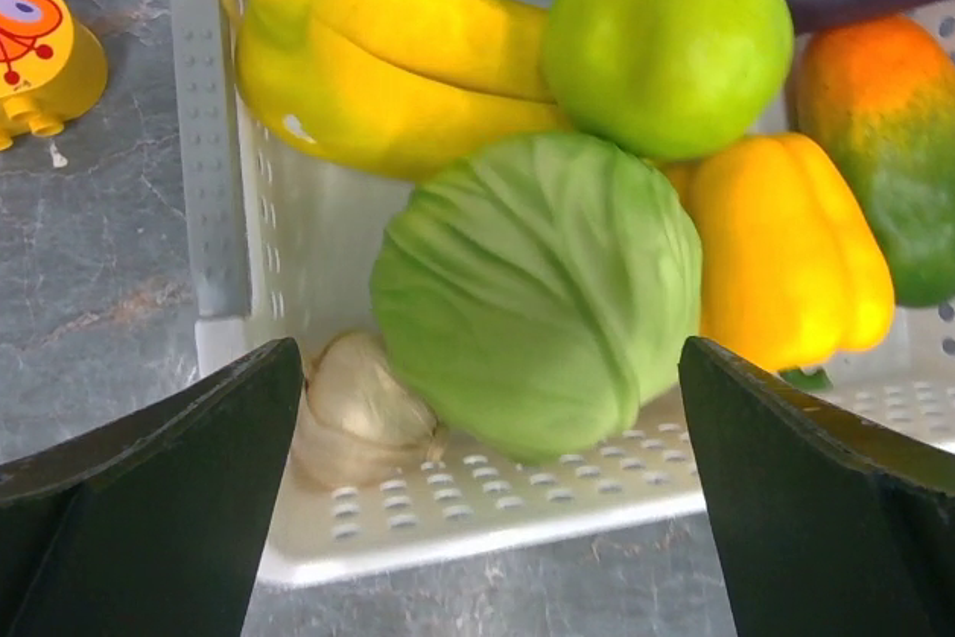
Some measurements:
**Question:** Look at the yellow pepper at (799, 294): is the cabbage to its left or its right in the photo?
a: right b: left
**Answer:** b

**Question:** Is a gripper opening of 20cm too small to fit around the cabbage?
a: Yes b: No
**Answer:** b

